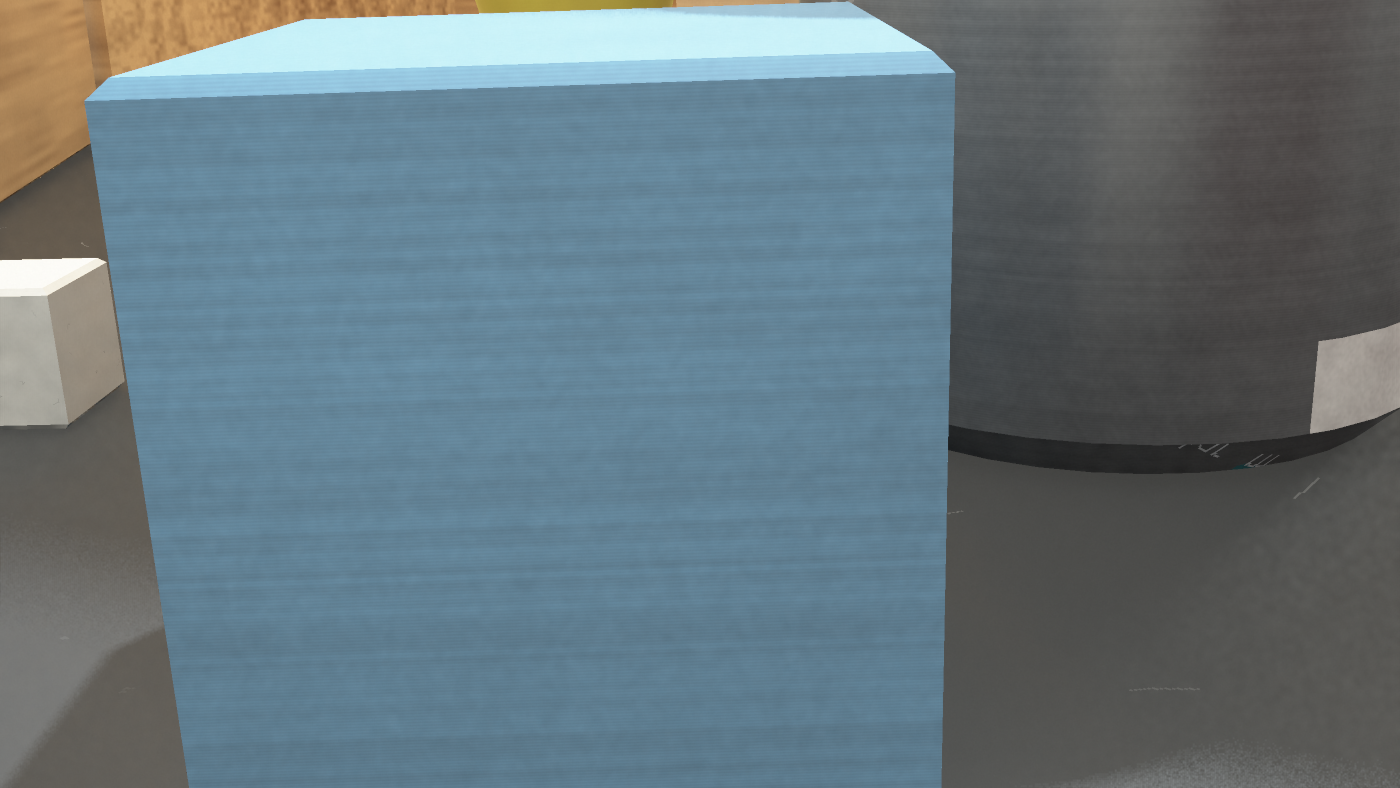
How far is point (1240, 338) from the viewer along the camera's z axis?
0.589 feet

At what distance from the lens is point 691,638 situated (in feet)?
0.38

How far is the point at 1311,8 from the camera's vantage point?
6.65 inches

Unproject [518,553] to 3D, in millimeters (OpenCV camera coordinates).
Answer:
(-14, 12, 115)

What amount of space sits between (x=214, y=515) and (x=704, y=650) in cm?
3.8

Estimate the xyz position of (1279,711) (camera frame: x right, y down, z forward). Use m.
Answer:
(0.051, 0.028, 0.135)

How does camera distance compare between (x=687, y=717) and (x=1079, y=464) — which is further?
(x=1079, y=464)

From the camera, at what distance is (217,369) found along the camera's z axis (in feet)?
0.36

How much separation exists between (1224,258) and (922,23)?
0.04 m

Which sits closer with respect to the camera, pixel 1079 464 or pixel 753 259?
pixel 753 259

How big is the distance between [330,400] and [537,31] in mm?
41

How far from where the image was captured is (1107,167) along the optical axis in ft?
0.57

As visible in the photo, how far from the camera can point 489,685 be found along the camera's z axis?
118 mm

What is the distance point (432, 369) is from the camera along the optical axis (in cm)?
11.0

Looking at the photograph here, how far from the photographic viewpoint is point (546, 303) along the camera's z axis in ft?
0.36

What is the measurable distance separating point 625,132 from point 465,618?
0.04 metres

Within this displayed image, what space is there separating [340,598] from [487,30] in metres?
0.05

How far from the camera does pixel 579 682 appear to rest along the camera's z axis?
118 mm

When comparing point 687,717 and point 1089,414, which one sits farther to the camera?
point 1089,414

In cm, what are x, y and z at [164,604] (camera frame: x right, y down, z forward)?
(-4.1, 1.6, 11.6)
